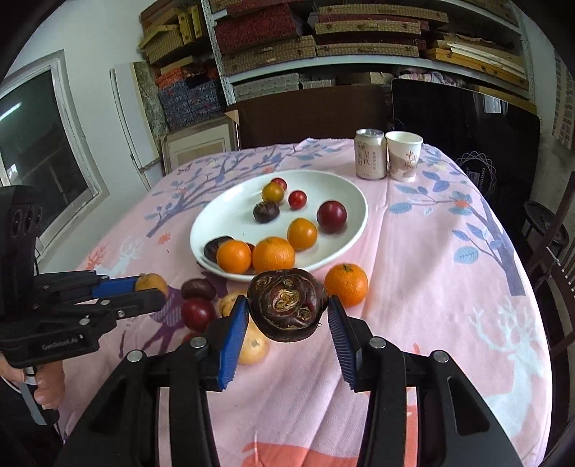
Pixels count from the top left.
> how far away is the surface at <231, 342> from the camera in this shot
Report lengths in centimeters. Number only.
8.4
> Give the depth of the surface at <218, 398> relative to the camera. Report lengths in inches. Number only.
6.3
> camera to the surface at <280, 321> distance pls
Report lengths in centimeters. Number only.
10.4
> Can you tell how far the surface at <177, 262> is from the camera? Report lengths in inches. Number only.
12.4
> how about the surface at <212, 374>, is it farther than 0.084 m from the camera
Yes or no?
no
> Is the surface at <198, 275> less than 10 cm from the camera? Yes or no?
no
